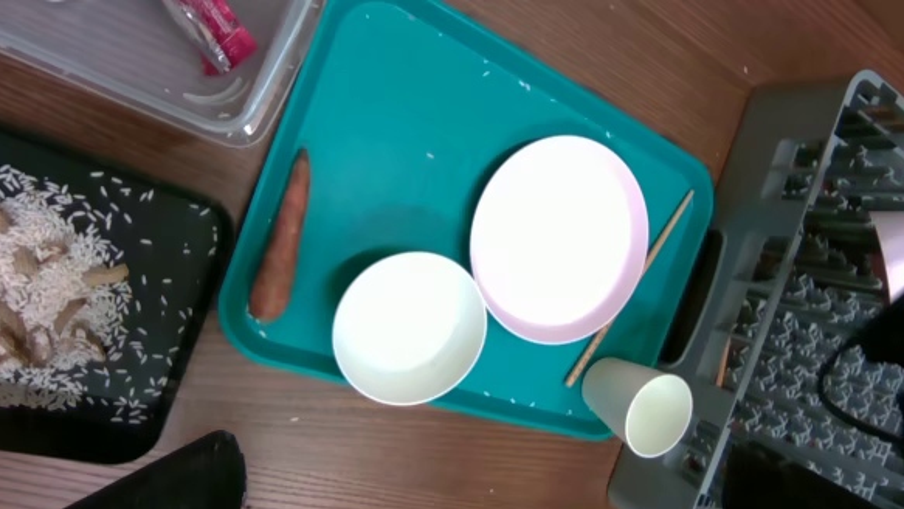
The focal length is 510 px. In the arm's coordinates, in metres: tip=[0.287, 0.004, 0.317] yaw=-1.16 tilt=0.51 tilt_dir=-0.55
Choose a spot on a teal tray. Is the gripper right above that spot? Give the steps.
Teal tray: at (424, 98)
Spot straight below the gripper: (309, 257)
Error right in the picture ≈ 0.092 m
Error up in the picture ≈ 0.124 m
Picture right, in the arm's axes = (cos(yaw), sin(yaw)) = (cos(-1.16), sin(-1.16)) = (0.399, -0.917)
Picture up, in the arm's axes = (-sin(yaw), cos(yaw)) = (0.917, 0.399)
Move = error right · picture right + error up · picture up = 0.092 · (0.399, -0.917) + 0.124 · (0.917, 0.399) = (0.150, -0.035) m
New position = tip + move = (0.287, 0.004) + (0.150, -0.035) = (0.437, -0.031) m
Length of the move = √(0.150² + (-0.035)²) = 0.154 m
Lined up (within 0.02 m)? 0.154 ≥ 0.02, so no
